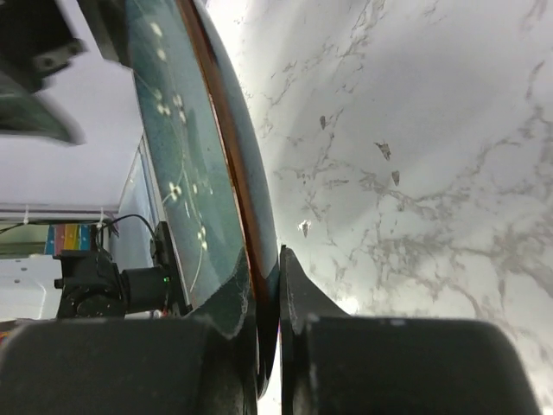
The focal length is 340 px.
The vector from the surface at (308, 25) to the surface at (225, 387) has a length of 28.5 centimetres.
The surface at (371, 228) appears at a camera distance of 22.1 centimetres.
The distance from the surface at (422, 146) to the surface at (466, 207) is 4.3 centimetres.
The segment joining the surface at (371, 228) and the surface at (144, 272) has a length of 36.6 centimetres.
